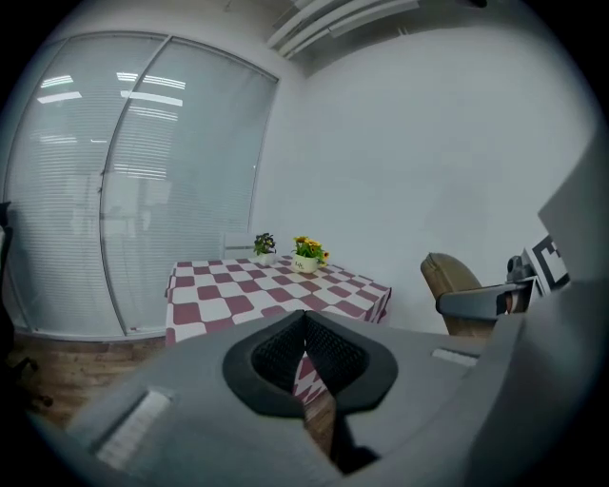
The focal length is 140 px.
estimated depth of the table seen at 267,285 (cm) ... 49.0
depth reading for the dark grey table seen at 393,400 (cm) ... not in view
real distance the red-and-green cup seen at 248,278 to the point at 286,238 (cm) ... not found
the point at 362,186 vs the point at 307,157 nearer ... point at 362,186
